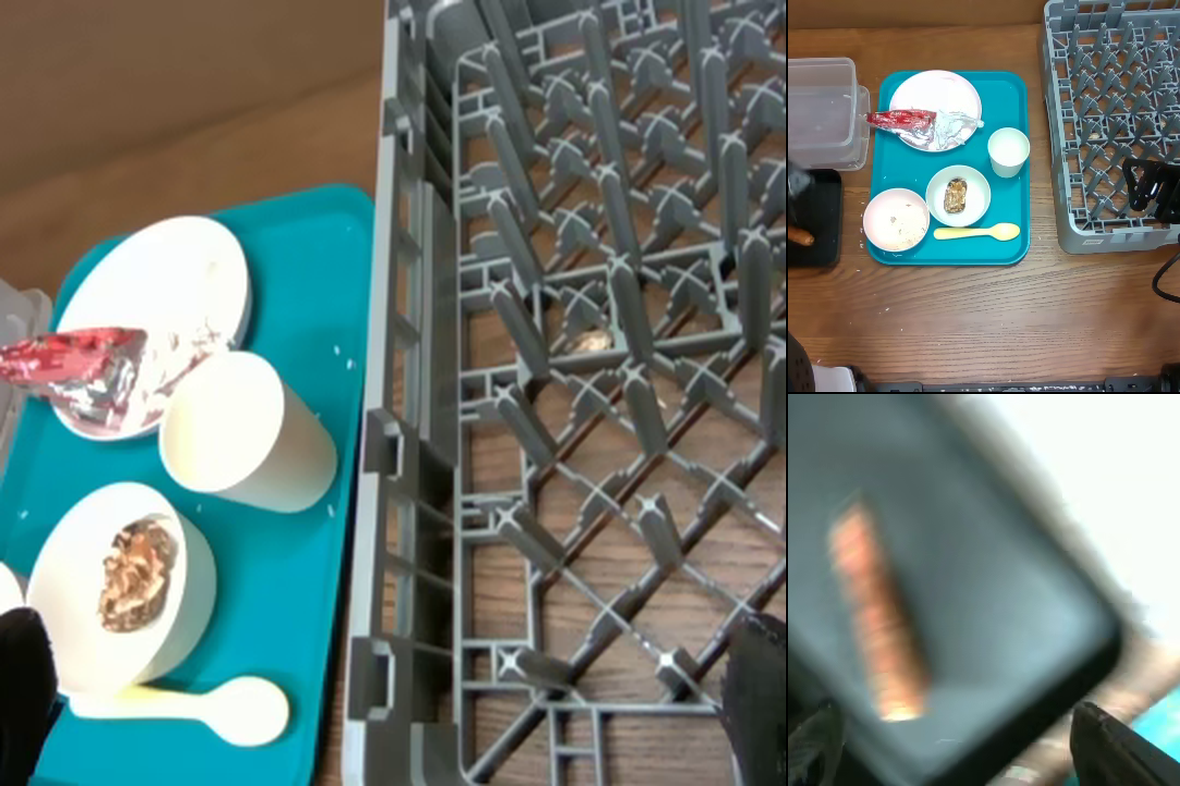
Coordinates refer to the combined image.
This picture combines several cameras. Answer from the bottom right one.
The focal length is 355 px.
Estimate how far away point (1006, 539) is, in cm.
21.4
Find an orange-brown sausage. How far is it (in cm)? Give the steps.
Position in the image: (876, 613)
Edge pixels: (845, 510), (911, 719)
Span in pixels = sqrt((911 - 845)^2 + (719 - 510)^2) = 219 px
Physical span ≈ 12.9 cm
Distance = focal length * physical span / span in pixels = 355 * 12.9 / 219 = 20.9 cm
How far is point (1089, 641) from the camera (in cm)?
22.0
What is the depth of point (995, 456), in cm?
20.9
